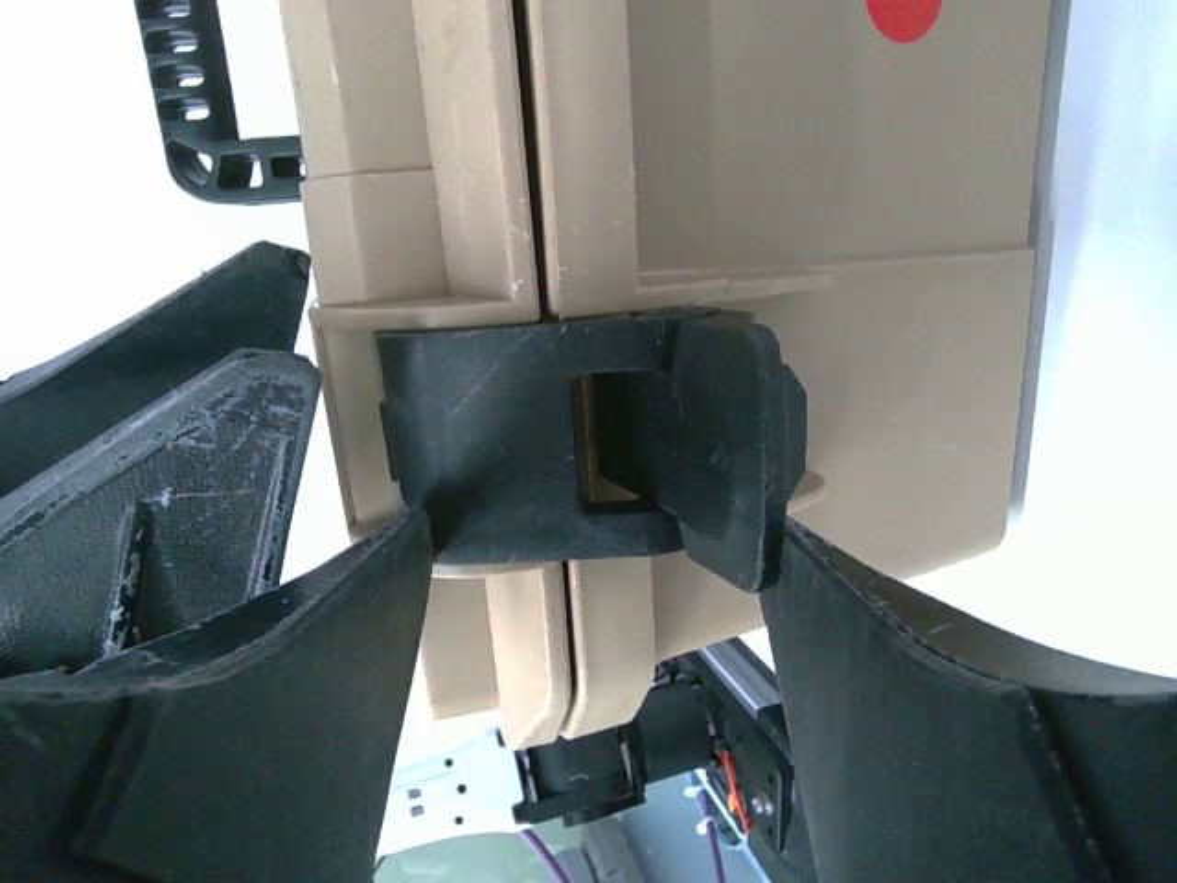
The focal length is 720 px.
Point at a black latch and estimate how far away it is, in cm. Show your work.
Location: (692, 412)
Endpoints: (388, 450), (804, 450)
Size in pixels = 804 - 388 = 416 px
Real size ≈ 8.6 cm
Depth = focal length * real size / size in pixels = 720 * 8.6 / 416 = 14.9 cm
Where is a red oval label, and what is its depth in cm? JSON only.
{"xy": [896, 28], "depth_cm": 18.8}
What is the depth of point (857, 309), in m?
0.203
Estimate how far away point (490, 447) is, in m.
0.148
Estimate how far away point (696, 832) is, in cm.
58.0
